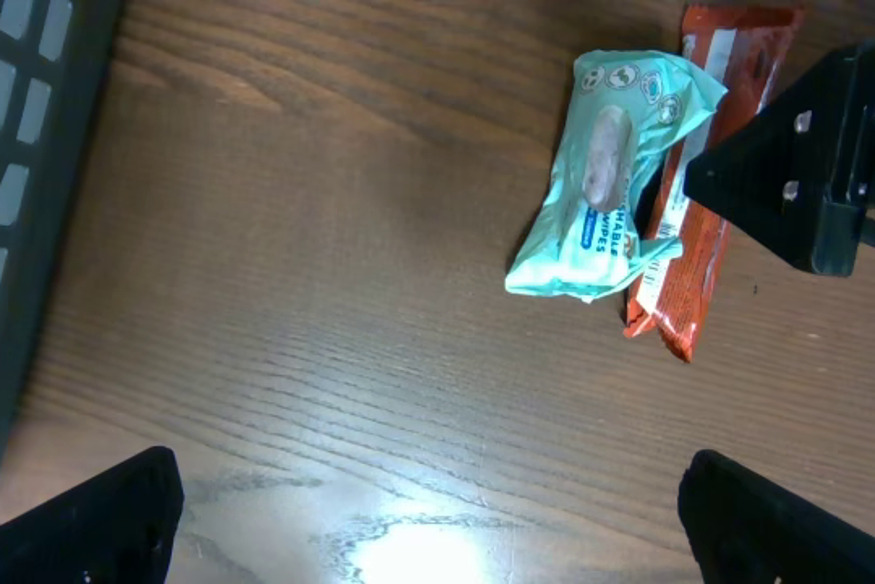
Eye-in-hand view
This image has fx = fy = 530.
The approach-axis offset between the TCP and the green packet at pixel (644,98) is 0.166 metres.
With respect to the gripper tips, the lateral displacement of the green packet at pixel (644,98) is 0.093 metres right.
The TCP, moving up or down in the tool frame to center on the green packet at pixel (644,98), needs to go 0.049 metres up.
